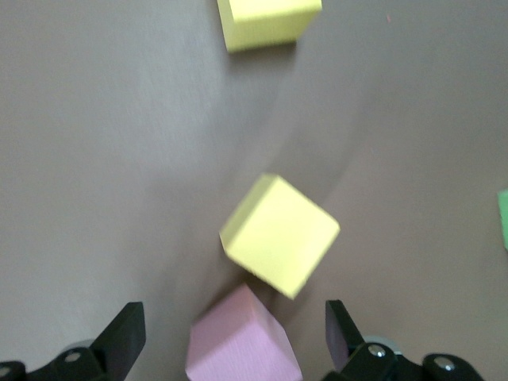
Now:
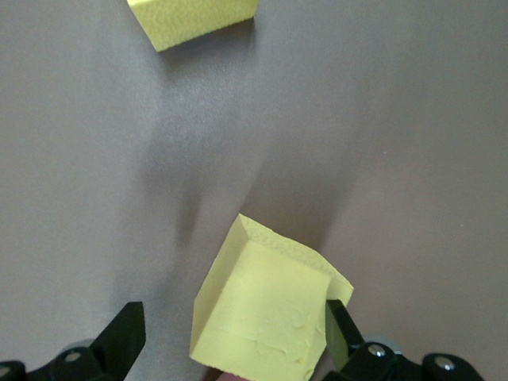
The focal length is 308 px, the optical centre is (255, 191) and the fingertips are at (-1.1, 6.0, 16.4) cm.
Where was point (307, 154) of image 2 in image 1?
[318, 141]
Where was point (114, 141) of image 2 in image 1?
[184, 106]
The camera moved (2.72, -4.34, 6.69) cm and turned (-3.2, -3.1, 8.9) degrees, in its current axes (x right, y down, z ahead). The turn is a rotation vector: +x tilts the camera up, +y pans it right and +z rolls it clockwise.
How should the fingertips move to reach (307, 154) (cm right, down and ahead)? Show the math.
Match in image 1: (318, 141)
Lens distortion: small
Without the rotation = (318, 141) rotated by (3.2, 3.1, -8.9) degrees = (326, 112)
Shift in y = 112 - 154 = -42 px
Pixels from centre = 112 - 191 = -79 px
Depth = (focal length * move down - pixels from centre * move ahead) / shift = (308 * (-4.34) - (-79) * 6.69) / (-42) = (-1336.72 - (-528.51)) / (-42) = -808.21 / (-42) = 19.2 cm
Right of the camera = (x - centre x) * depth / focal length = (307 - 255) * 19.2 / 308 = 3.2 cm
Down from the camera = (y - centre y) * depth / focal length = (154 - 191) * 19.2 / 308 = -2.3 cm
From the fingertips = (right, down, depth) - fingertips = (3.2, -2.3, 19.2) - (-1.1, 6.0, 16.4) = (4.3, -8.3, 2.8) cm
Between the fingers? no
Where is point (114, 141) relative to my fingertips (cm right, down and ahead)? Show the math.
Match in image 1: (184, 106)
Lens distortion: small
Without the rotation = (184, 106) rotated by (3.2, 3.1, -8.9) degrees = (187, 99)
Shift in x = 187 - 114 = 73 px
Pixels from centre = 187 - 255 = -68 px
Depth = (focal length * move right - pixels from centre * move ahead) / shift = (308 * 2.72 - (-68) * 6.69) / 73 = (837.76 - (-454.92)) / 73 = 1292.68 / 73 = 17.7 cm
Right of the camera = (x - centre x) * depth / focal length = (114 - 255) * 17.7 / 308 = -8.1 cm
Down from the camera = (y - centre y) * depth / focal length = (141 - 191) * 17.7 / 308 = -2.9 cm
From the fingertips = (right, down, depth) - fingertips = (-8.1, -2.9, 17.7) - (-1.1, 6.0, 16.4) = (-7.0, -8.9, 1.3) cm
Between the fingers? no
